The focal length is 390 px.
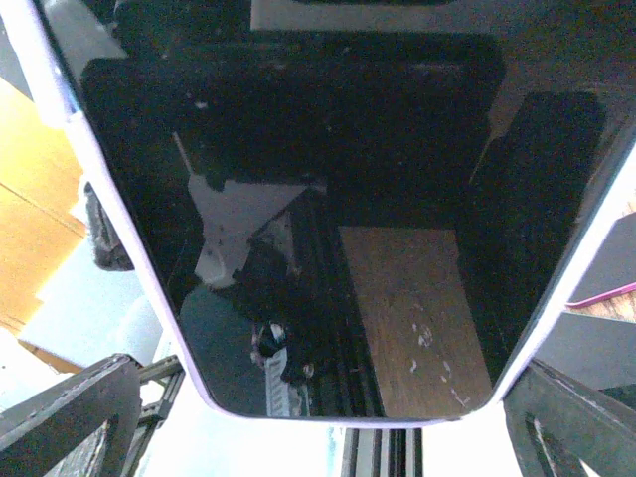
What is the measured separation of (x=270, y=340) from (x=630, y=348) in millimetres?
320

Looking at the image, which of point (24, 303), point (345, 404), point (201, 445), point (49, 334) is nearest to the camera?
point (345, 404)

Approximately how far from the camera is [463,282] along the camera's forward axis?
0.240 ft

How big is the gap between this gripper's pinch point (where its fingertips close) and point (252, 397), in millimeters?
18

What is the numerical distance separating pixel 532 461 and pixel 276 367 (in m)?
0.06

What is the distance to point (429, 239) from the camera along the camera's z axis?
2.69 inches

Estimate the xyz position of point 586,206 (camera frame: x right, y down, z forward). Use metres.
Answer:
(0.043, -0.005, 0.061)

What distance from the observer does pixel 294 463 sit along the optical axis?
446mm

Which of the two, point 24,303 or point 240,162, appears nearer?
point 240,162

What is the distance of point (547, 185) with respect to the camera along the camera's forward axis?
0.197 ft

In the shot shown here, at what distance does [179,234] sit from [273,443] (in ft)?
1.63

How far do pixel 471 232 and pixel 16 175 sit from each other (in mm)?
2194

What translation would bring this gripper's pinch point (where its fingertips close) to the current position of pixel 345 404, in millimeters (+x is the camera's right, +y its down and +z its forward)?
(6, 7, 2)

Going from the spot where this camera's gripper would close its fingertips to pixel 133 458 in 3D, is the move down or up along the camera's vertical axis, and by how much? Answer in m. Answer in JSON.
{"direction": "down", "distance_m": 0.380}

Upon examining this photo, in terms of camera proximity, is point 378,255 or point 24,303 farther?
point 24,303

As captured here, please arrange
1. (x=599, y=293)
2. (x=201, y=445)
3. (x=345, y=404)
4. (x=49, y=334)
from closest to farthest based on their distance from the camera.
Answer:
1. (x=345, y=404)
2. (x=599, y=293)
3. (x=201, y=445)
4. (x=49, y=334)

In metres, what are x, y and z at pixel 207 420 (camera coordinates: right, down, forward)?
(-0.178, 0.299, 0.631)

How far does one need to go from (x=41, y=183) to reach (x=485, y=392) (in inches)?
85.60

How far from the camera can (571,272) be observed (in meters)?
0.07

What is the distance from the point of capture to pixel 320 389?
0.09 metres

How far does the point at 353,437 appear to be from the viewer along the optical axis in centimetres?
41.5

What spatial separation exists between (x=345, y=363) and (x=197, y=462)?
1.994 feet

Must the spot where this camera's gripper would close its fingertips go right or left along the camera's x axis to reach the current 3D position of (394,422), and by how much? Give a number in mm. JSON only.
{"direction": "right", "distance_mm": 19}

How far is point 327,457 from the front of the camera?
0.42 meters

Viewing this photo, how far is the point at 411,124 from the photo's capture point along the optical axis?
2.22 inches

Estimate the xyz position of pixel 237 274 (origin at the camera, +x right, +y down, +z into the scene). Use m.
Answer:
(-0.015, 0.007, 0.074)

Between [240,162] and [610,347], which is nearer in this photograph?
[240,162]
